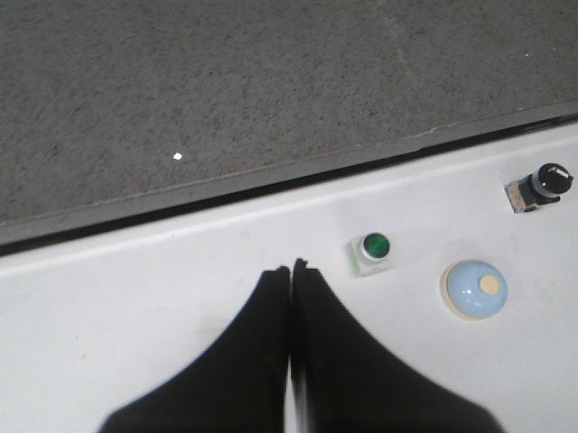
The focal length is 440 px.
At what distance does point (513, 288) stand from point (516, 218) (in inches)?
3.12

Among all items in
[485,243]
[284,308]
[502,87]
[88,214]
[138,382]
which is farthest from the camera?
[485,243]

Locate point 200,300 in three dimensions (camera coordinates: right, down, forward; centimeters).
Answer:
(-9.1, 10.6, 44.8)

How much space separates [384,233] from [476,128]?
0.467ft

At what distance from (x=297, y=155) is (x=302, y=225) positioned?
4.10 inches

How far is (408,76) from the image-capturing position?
44.6cm

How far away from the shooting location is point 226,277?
0.46m

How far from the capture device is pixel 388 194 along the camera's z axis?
50.2 cm

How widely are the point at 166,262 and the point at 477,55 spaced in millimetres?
386

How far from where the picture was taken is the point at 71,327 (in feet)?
1.41

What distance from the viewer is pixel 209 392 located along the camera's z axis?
0.205 feet

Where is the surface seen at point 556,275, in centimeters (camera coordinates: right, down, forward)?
(28.7, 8.5, 48.1)

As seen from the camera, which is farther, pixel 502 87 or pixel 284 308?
pixel 502 87

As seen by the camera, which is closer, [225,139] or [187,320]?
[225,139]

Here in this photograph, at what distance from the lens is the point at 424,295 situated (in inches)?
18.26

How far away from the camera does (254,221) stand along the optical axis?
19.00 inches

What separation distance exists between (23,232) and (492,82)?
0.46m

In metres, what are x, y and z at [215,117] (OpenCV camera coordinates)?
(-0.070, -0.074, 0.415)

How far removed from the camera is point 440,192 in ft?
1.66

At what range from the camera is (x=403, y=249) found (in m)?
0.48

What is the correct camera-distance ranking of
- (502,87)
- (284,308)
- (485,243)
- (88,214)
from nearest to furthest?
1. (284,308)
2. (88,214)
3. (502,87)
4. (485,243)

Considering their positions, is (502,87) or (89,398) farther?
(502,87)
